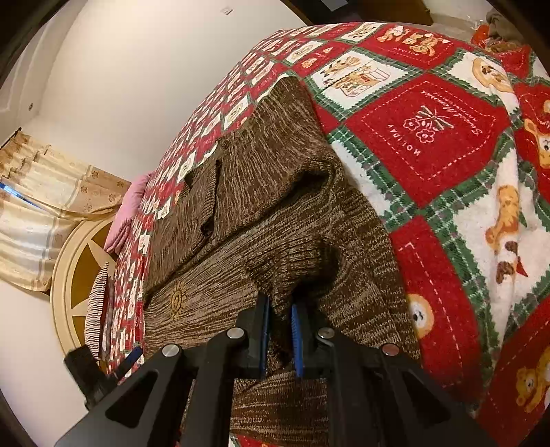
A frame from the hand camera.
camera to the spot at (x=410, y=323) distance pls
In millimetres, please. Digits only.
75
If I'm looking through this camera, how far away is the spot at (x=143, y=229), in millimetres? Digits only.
733
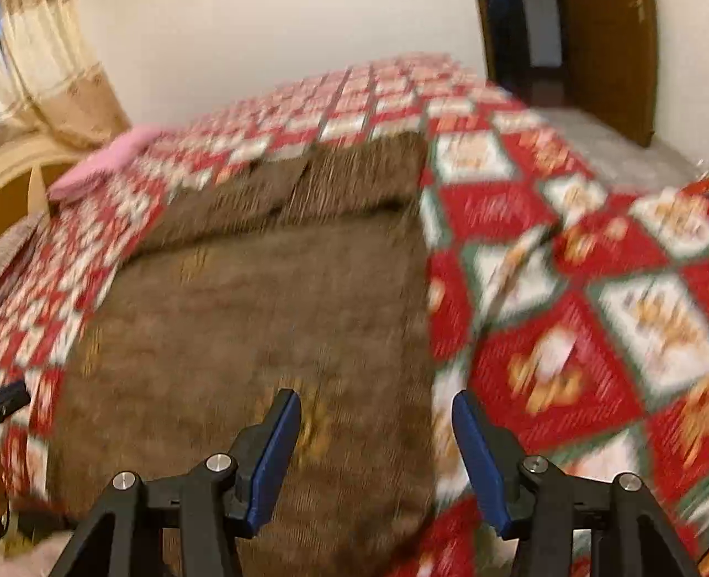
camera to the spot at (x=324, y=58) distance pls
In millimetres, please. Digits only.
1916
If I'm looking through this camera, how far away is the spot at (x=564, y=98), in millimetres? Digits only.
2304
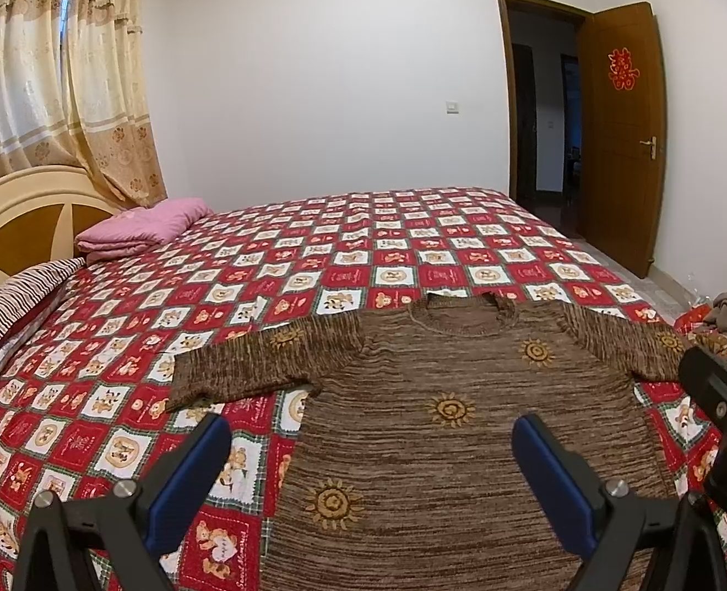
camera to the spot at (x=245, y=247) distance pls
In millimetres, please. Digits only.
986
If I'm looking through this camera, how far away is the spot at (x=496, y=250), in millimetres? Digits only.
776
